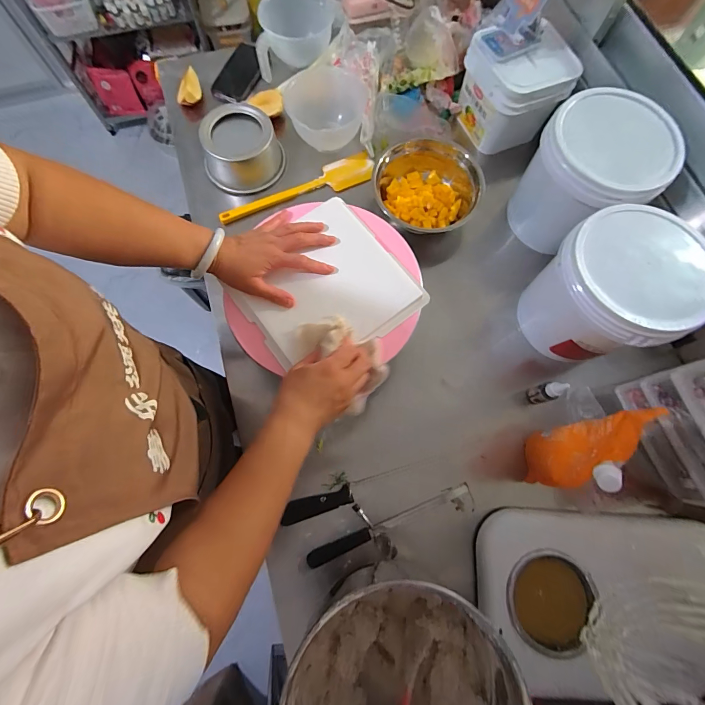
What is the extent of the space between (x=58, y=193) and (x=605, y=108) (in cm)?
77.3

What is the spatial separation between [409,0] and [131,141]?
4.519 feet

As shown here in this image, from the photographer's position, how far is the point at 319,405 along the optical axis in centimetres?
40.2

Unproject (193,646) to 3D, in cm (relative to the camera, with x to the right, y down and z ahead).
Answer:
(-12.4, 22.8, 27.8)

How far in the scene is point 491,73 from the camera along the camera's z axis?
64.2cm

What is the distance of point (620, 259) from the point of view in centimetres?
49.2

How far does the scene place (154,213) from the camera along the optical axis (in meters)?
0.43

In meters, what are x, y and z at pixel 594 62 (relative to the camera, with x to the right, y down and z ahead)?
(0.449, -0.537, 0.662)

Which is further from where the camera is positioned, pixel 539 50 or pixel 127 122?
pixel 127 122

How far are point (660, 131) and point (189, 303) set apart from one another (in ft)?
4.56

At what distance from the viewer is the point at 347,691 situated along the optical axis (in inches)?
17.59

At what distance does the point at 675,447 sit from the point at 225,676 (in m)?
1.25

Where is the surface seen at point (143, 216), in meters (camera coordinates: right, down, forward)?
(-0.243, -0.157, 0.414)

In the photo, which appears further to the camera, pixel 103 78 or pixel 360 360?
pixel 103 78

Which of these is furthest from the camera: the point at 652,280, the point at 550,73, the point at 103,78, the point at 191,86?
the point at 103,78

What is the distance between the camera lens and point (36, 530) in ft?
0.66

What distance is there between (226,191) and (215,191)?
2.4cm

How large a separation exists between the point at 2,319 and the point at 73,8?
1626 mm

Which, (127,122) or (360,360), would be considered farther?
(127,122)

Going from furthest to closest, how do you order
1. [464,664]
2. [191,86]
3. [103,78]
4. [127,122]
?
[127,122] → [103,78] → [191,86] → [464,664]

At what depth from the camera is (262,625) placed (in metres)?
1.12

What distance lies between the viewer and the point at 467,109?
2.408 feet

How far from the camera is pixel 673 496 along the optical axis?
0.58m
